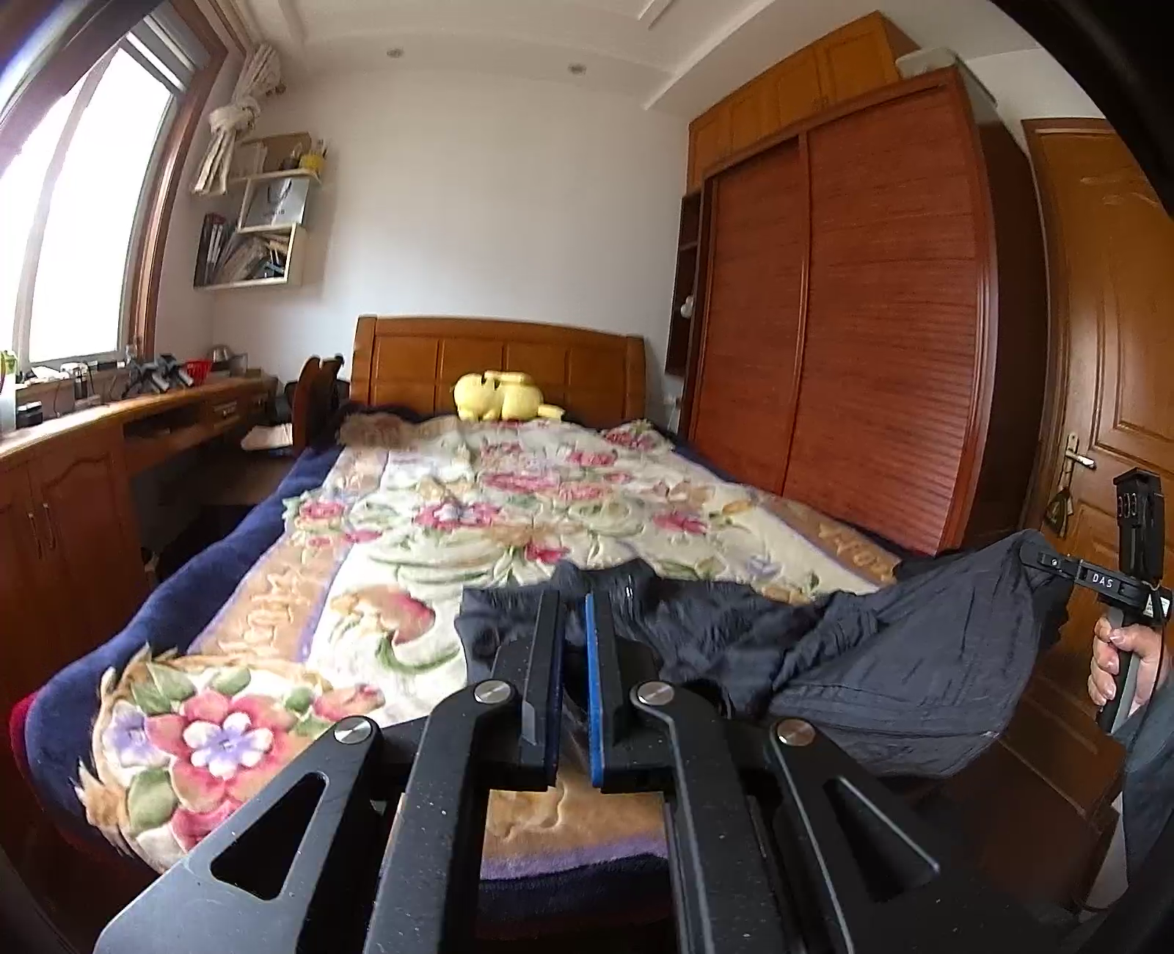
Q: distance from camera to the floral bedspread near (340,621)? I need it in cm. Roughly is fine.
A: 55 centimetres
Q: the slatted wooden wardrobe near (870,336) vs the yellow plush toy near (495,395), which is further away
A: the yellow plush toy
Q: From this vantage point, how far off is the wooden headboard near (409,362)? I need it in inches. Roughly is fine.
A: 76 inches
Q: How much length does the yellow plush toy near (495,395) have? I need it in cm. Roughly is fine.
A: 38 centimetres
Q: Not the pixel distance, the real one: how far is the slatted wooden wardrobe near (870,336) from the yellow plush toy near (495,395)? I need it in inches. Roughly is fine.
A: 56 inches
